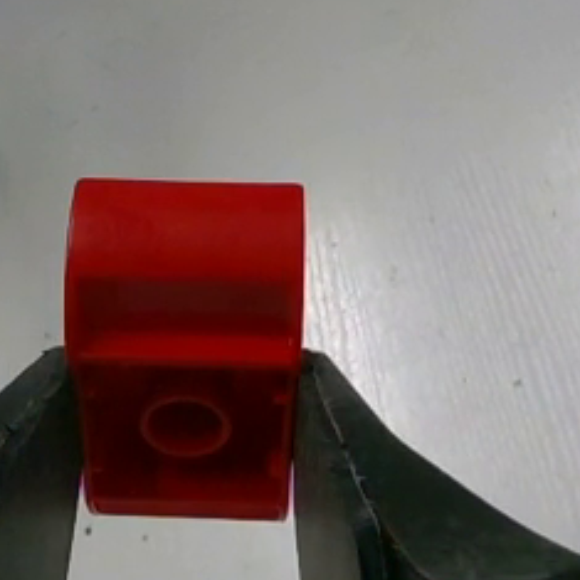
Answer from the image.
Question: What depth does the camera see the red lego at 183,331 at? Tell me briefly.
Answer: Along the camera's viewing axis, the red lego at 183,331 is 13.1 cm out.

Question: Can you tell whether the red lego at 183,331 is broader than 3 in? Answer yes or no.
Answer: no

